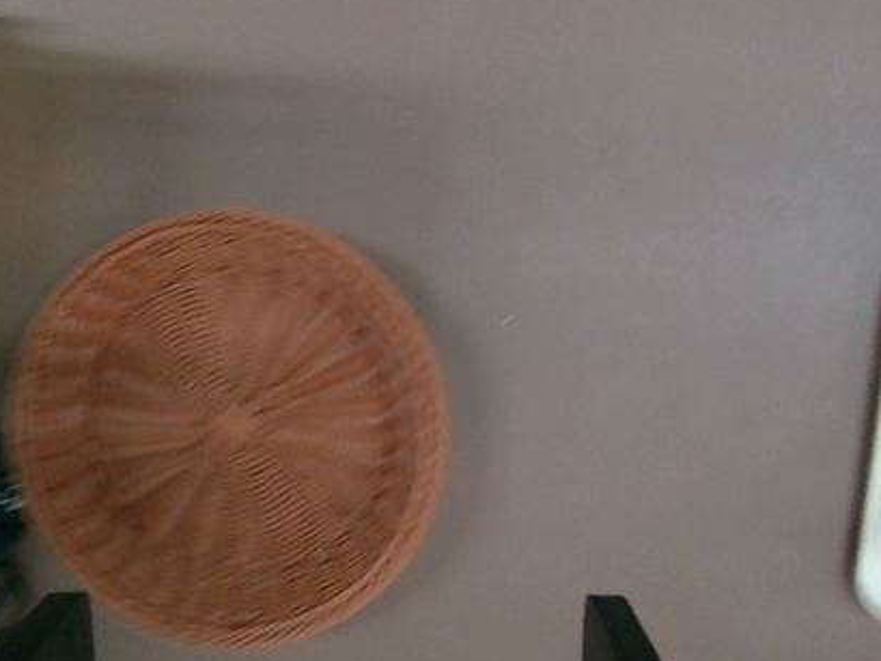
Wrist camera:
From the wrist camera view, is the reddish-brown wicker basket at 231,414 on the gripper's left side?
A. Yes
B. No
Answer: A
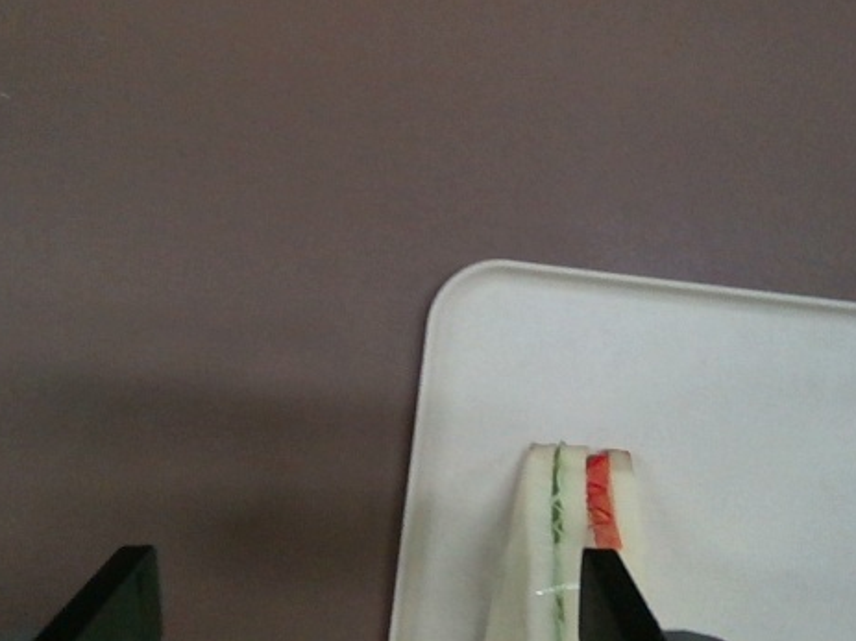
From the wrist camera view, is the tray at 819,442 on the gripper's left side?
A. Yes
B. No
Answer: B
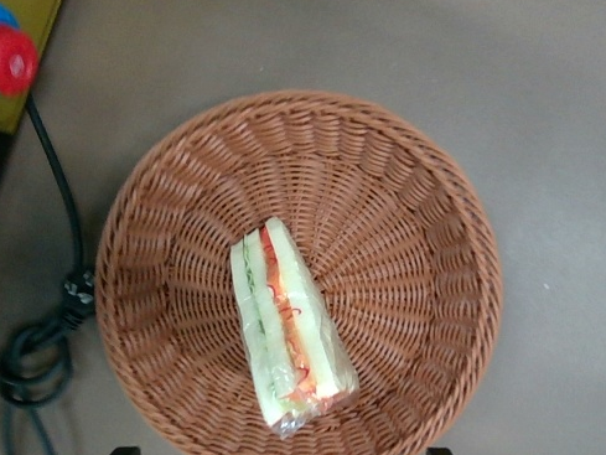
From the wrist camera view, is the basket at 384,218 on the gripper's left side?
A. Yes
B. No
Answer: B
